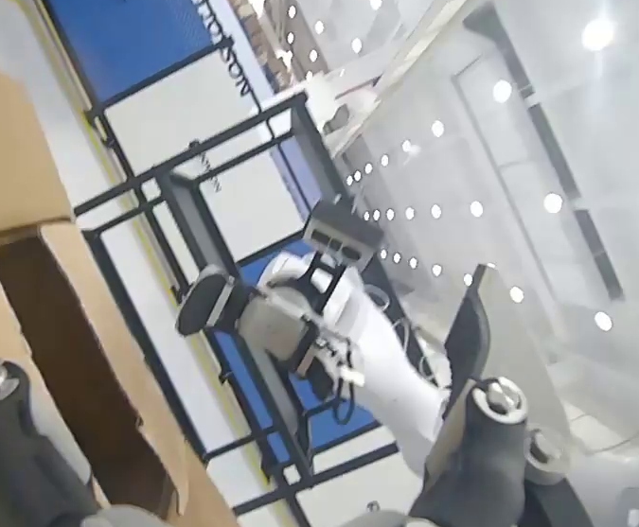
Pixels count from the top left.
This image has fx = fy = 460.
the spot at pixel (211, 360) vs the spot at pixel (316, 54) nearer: The spot at pixel (211, 360)
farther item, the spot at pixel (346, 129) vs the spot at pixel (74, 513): The spot at pixel (346, 129)
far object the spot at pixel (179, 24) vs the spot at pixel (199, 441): The spot at pixel (179, 24)
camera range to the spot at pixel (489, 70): 504 cm
